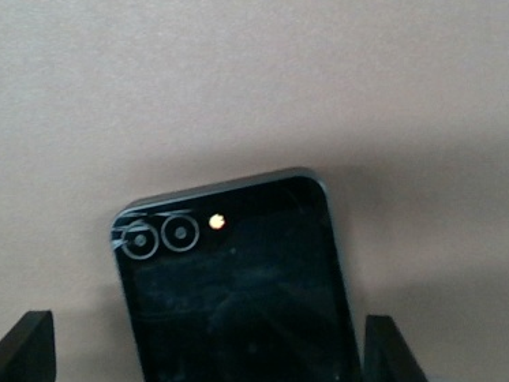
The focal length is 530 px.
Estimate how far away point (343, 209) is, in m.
0.181
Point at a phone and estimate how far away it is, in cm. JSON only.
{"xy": [235, 287], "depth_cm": 16.9}
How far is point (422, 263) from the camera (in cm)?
18.2
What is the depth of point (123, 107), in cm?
18.0
